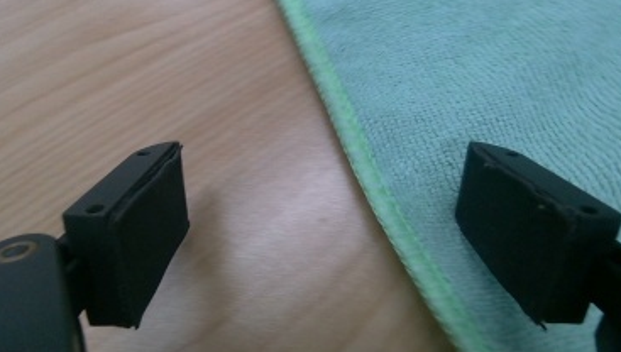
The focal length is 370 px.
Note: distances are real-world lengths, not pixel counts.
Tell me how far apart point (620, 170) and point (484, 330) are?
60mm

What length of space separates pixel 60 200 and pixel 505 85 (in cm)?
14.6

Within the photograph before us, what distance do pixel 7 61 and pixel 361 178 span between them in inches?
5.35

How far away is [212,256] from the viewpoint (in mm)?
104

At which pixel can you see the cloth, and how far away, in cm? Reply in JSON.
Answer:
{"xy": [489, 68], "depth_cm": 12.4}

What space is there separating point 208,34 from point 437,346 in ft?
0.408

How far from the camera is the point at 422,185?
0.095 m

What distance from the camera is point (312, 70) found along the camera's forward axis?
0.126 meters

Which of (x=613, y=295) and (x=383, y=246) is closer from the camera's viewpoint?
(x=613, y=295)

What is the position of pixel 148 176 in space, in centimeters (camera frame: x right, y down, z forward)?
(-3.4, 0.0, 7.6)

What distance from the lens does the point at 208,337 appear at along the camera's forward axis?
0.314ft

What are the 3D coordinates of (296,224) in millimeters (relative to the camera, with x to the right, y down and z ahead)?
(-4, 14, 106)

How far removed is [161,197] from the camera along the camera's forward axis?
0.078 meters

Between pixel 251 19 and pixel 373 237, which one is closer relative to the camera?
pixel 373 237

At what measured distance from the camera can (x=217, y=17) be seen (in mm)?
136

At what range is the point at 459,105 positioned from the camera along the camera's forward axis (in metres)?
0.111

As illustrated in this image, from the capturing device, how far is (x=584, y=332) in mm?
81

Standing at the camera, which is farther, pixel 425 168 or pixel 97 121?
pixel 97 121
